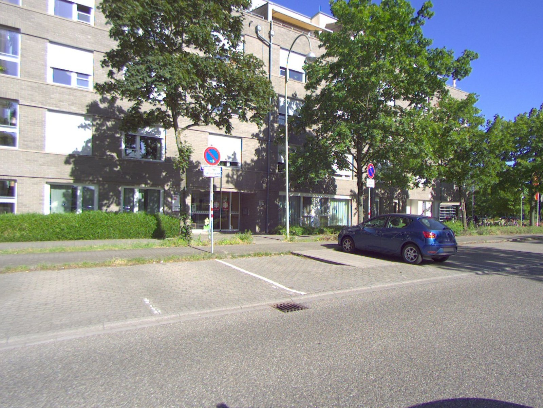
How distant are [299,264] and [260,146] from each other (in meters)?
12.1

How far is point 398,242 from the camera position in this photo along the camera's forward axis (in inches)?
403

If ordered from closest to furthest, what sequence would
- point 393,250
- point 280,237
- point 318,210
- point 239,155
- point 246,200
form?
1. point 393,250
2. point 280,237
3. point 239,155
4. point 246,200
5. point 318,210

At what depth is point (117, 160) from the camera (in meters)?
15.7

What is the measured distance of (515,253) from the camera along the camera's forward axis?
13024 mm

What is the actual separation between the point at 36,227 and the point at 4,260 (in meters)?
4.54

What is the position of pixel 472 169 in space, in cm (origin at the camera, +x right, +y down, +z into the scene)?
(1244, -207, 2108)

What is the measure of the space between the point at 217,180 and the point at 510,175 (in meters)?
22.2

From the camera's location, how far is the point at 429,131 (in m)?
15.0

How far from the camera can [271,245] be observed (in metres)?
11.7

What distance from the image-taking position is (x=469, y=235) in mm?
18940

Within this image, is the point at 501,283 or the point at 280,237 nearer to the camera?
the point at 501,283

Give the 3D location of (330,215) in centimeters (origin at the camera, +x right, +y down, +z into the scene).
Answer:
(417, 80, 2366)

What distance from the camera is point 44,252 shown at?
881cm

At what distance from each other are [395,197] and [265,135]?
41.6ft

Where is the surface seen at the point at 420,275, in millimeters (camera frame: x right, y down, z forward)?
(3545, 1636, 8012)

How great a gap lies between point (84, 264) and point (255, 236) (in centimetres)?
752

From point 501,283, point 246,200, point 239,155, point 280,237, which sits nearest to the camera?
point 501,283

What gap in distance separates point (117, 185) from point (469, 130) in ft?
65.5

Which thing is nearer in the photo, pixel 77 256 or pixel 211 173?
pixel 77 256

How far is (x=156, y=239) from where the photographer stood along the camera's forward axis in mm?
11364

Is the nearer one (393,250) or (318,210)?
(393,250)

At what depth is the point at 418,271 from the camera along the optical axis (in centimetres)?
843
